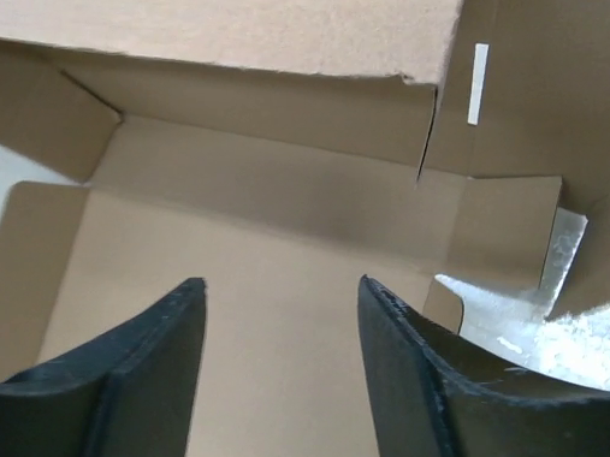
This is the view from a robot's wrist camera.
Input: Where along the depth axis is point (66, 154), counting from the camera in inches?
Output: around 12.5 inches
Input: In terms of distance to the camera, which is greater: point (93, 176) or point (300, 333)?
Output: point (93, 176)
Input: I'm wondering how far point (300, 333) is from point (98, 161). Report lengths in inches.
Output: around 7.8 inches
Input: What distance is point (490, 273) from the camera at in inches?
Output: around 10.2 inches
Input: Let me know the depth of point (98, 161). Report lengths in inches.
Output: around 13.6 inches
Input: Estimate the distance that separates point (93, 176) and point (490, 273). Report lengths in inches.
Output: around 11.0 inches
